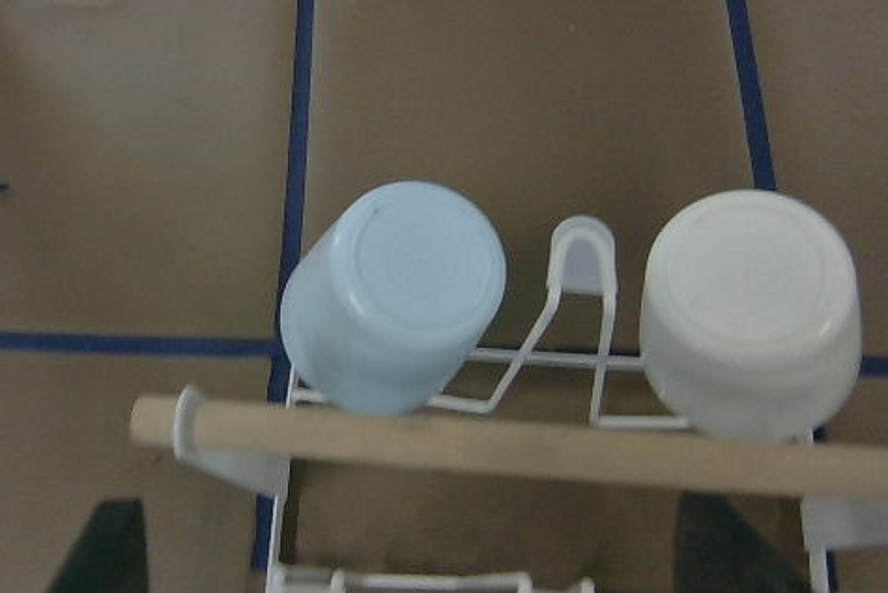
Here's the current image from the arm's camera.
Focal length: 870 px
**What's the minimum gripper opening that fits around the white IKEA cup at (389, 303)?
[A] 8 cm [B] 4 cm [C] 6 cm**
[C] 6 cm

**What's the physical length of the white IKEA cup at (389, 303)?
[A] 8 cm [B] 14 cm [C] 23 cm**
[A] 8 cm

